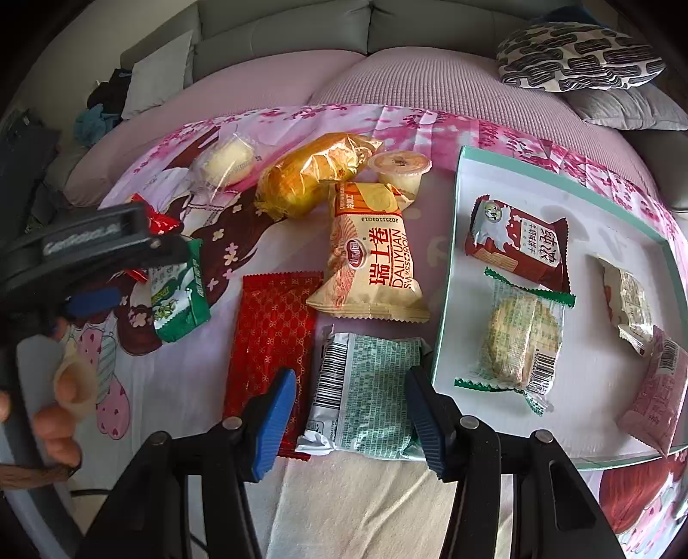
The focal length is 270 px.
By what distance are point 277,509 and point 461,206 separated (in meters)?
0.247

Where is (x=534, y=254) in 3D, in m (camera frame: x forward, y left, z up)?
(0.136, -0.118, 0.031)

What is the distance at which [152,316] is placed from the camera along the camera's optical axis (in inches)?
7.23

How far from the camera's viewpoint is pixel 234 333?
16.2cm

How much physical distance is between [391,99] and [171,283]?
37.7cm

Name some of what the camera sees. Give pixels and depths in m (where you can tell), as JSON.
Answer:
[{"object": "pudding cup", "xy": [400, 170], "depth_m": 0.166}, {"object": "yellow bread bag", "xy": [310, 176], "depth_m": 0.171}, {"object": "red flat pack", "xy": [271, 340], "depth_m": 0.154}, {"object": "teal-rimmed white tray", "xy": [447, 275]}, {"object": "green-and-white packet", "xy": [366, 387], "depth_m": 0.120}, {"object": "brown wafer pack", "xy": [520, 241], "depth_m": 0.141}]

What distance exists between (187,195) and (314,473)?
0.292m

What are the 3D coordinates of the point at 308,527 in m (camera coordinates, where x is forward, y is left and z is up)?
(0.108, 0.023, -0.127)

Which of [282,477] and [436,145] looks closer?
[282,477]

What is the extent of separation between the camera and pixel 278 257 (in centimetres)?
18.8

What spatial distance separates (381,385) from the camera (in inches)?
4.72

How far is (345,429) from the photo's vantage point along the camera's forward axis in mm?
113

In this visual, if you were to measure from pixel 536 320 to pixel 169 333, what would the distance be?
23.9cm

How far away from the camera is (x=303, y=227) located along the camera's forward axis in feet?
0.645

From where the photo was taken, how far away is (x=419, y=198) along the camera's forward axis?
197mm

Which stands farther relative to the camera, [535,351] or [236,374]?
[236,374]

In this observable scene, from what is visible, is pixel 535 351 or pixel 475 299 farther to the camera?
pixel 475 299

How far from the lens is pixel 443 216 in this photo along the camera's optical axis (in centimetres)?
18.7
